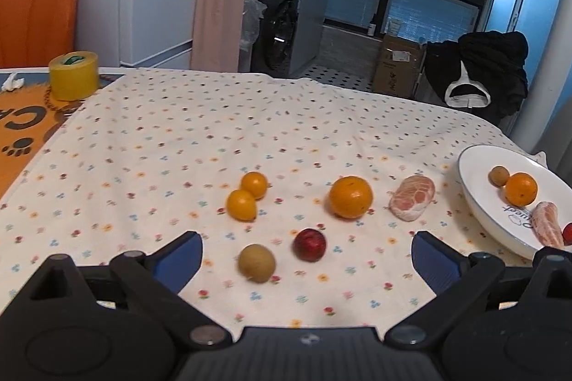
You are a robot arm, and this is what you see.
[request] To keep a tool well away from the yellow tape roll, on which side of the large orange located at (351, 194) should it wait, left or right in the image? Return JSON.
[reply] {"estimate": "right"}
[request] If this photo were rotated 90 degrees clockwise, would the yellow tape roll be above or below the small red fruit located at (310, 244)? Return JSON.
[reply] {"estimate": "above"}
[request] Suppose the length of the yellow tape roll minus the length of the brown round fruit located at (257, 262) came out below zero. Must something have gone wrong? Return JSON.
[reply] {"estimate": "yes"}
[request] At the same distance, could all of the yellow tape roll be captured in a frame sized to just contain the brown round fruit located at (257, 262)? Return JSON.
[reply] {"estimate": "no"}
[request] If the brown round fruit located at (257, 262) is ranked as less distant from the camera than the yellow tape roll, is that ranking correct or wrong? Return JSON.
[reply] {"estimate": "correct"}
